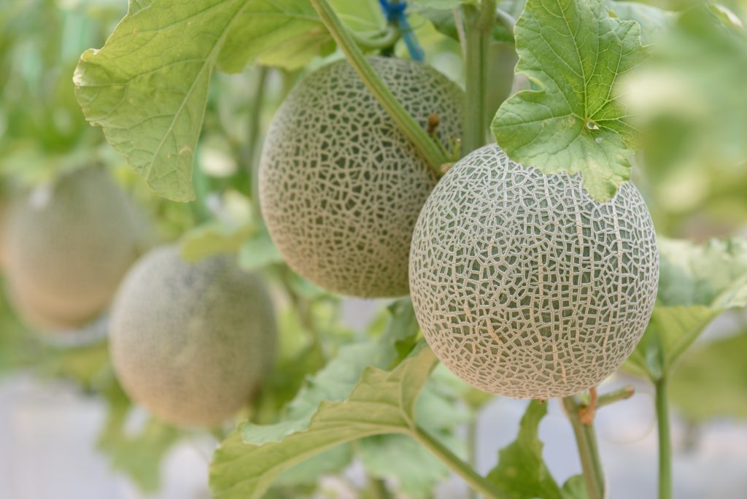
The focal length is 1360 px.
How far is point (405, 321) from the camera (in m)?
0.877
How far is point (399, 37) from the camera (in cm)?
88.7
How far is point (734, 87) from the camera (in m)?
0.611
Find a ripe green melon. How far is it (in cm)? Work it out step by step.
Position in the image: (531, 277)
Edge pixels: (419, 221), (643, 331)
Size in the image = sqrt((643 - 419)**2 + (331 - 221)**2) = 250 px
Physical size ~ 13.8 cm
Distance = focal length * physical size / size in the image = 1360 * 13.8 / 250 = 75.1 cm
